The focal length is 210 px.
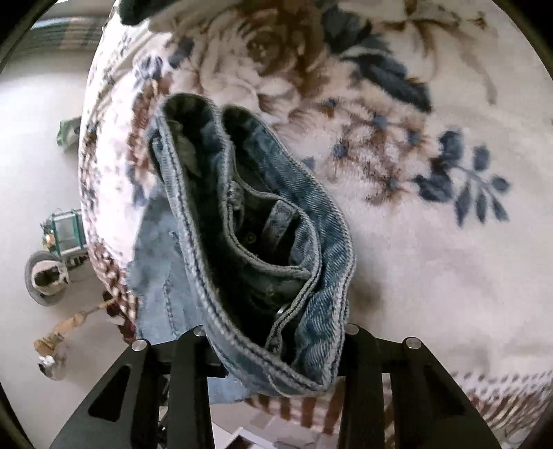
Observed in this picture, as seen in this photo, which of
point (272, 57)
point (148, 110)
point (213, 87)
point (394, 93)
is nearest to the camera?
point (394, 93)

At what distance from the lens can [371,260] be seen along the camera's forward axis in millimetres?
139

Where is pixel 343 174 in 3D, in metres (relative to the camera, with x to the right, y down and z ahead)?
(0.048, -0.042, 0.138)

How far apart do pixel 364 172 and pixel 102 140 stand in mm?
578

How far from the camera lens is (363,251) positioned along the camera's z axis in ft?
0.461

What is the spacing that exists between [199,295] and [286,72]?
0.168 m

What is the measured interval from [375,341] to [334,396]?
172 millimetres

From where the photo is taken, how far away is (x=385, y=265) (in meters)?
0.134

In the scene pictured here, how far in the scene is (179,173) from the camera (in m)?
0.074

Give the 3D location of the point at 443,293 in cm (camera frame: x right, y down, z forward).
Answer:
(12.2, 4.3, 11.3)

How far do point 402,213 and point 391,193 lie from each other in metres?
0.015

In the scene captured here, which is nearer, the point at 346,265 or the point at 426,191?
the point at 346,265

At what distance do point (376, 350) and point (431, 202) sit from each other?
0.102m

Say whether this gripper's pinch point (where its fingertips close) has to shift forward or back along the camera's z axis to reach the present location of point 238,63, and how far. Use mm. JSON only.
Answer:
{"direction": "forward", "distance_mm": 21}

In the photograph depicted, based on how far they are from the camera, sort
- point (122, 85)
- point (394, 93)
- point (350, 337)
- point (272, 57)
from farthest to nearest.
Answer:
point (122, 85), point (272, 57), point (394, 93), point (350, 337)

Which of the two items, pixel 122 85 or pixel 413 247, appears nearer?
pixel 413 247

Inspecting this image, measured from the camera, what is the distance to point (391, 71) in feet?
0.312

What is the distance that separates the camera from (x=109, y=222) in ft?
1.306

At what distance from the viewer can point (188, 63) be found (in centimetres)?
17.7

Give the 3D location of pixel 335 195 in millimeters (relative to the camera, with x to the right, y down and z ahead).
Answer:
(43, -27, 143)

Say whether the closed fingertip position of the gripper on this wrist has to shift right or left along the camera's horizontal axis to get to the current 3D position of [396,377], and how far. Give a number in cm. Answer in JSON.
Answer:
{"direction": "right", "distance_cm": 4.5}

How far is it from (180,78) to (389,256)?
0.291 meters

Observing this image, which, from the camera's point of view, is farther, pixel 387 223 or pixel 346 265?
pixel 387 223

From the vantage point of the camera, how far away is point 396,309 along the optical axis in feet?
0.442

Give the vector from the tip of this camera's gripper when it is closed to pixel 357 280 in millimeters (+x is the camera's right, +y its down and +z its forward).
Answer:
(61, -2, 17)

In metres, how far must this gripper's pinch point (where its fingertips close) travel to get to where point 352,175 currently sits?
0.093

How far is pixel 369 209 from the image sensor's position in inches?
5.26
